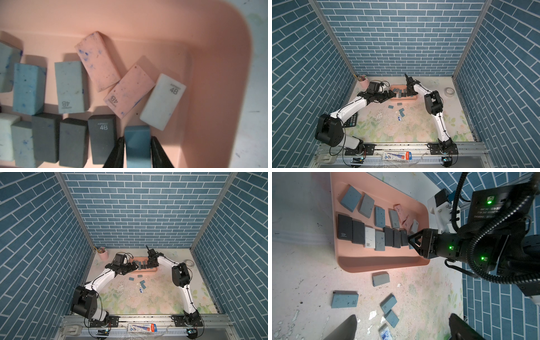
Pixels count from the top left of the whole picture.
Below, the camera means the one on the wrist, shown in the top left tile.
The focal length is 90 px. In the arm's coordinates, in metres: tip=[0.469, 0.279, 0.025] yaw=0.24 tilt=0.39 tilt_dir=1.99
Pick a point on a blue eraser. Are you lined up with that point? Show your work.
Blue eraser: at (137, 151)
Where the gripper would land: (135, 140)
Offset right in the picture ≈ 0.003 m
Offset up in the picture ≈ -0.004 m
Picture right, in the arm's axes = (cos(yaw), sin(yaw)) = (cos(0.24), sin(0.24)) = (0.971, 0.238)
Picture up, in the arm's axes = (-sin(yaw), cos(yaw)) = (-0.238, 0.971)
Move = offset right × picture right + offset up × picture up = 0.003 × (0.971, 0.238) + (-0.004) × (-0.238, 0.971) = (0.004, -0.003) m
New position = tip + move = (0.469, 0.279) + (0.004, -0.003) = (0.473, 0.276) m
Length of the move = √(0.004² + (-0.003)²) = 0.005 m
Lined up (within 0.02 m)? 0.005 < 0.02, so yes
